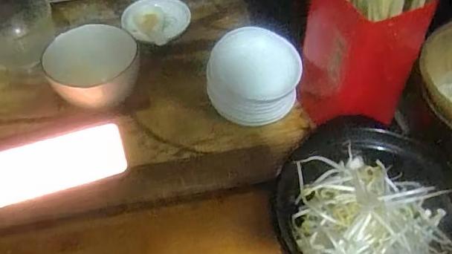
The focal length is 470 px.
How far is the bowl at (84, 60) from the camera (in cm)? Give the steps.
Edge pixels: (41, 64), (139, 64)
True size: about 11.5 cm
Apparent size = 139 - 41 = 98 px
Distance from the camera = focal length * true size / apparent size = 470 * 11.5 / 98 = 55.2 cm
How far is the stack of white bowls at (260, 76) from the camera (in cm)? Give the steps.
Edge pixels: (254, 26), (254, 126)
True size: about 11.2 cm
Apparent size = 126 - 26 = 100 px
Distance from the camera = focal length * true size / apparent size = 470 * 11.2 / 100 = 52.6 cm
